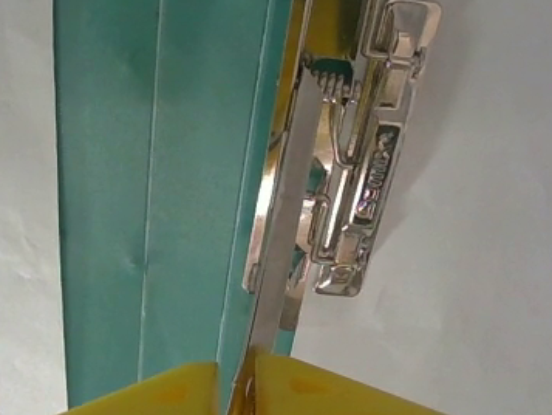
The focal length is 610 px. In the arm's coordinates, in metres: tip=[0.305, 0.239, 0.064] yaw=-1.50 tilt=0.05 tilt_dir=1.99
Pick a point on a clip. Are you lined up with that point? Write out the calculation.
Clip: at (357, 175)
Where the gripper would land: (246, 234)
Offset right in the picture ~ 0.024 m
Offset up in the picture ~ 0.013 m
Picture right, in the arm's axes = (cos(yaw), sin(yaw)) = (cos(-1.50), sin(-1.50)) = (0.071, -0.997)
Picture up, in the arm's axes = (-sin(yaw), cos(yaw)) = (0.997, 0.071)
Move = offset right * picture right + offset up * picture up = 0.024 * (0.071, -0.997) + 0.013 * (0.997, 0.071) = (0.015, -0.023) m
Goal = tip + move = (0.305, 0.239) + (0.015, -0.023) = (0.320, 0.216) m
Distance to move = sqrt(0.015**2 + (-0.023)**2) = 0.027 m
Lined up (within 0.02 m)? 0.027 >= 0.02, so no
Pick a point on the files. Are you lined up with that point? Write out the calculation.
Files: at (110, 96)
Where the gripper would land: (246, 234)
Offset right in the picture ~ -0.027 m
Offset up in the picture ~ 0.031 m
Picture right, in the arm's axes = (cos(yaw), sin(yaw)) = (cos(-1.50), sin(-1.50)) = (0.071, -0.997)
Picture up, in the arm's axes = (-sin(yaw), cos(yaw)) = (0.997, 0.071)
Move = offset right * picture right + offset up * picture up = -0.027 * (0.071, -0.997) + 0.031 * (0.997, 0.071) = (0.029, 0.029) m
Goal = tip + move = (0.305, 0.239) + (0.029, 0.029) = (0.334, 0.268) m
Distance to move = sqrt(0.029**2 + 0.029**2) = 0.041 m
Lined up (within 0.02 m)? 0.041 >= 0.02, so no
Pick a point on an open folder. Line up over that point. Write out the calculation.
Open folder: at (146, 96)
Where the gripper would land: (246, 234)
Offset right in the picture ~ -0.020 m
Offset up in the picture ~ 0.030 m
Picture right, in the arm's axes = (cos(yaw), sin(yaw)) = (cos(-1.50), sin(-1.50)) = (0.071, -0.997)
Picture up, in the arm's axes = (-sin(yaw), cos(yaw)) = (0.997, 0.071)
Move = offset right * picture right + offset up * picture up = -0.020 * (0.071, -0.997) + 0.030 * (0.997, 0.071) = (0.028, 0.022) m
Goal = tip + move = (0.305, 0.239) + (0.028, 0.022) = (0.333, 0.261) m
Distance to move = sqrt(0.028**2 + 0.022**2) = 0.036 m
Lined up to begin with (within 0.02 m)? 0.036 >= 0.02, so no
